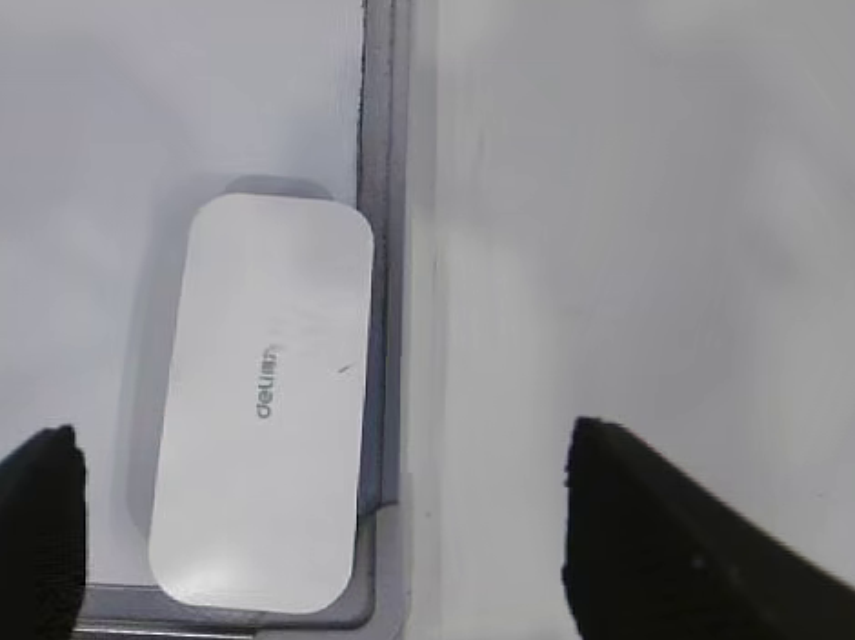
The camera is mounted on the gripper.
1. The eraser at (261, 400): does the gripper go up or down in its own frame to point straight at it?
Down.
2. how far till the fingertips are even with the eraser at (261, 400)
Approximately 139 millimeters.
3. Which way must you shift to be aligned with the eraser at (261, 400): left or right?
Left.
